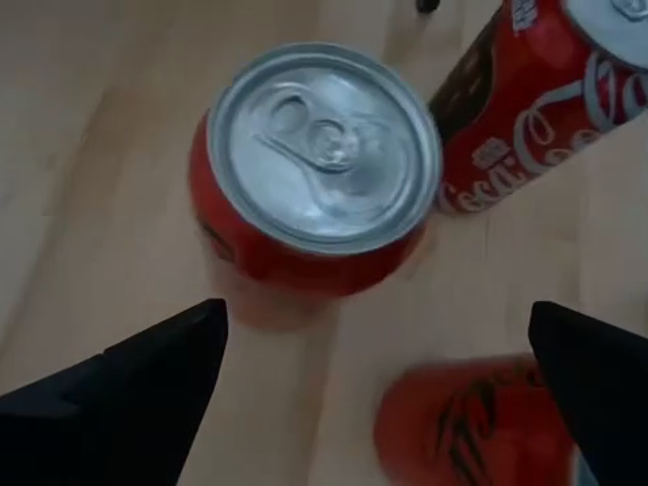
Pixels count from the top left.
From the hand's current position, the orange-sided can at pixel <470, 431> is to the right.
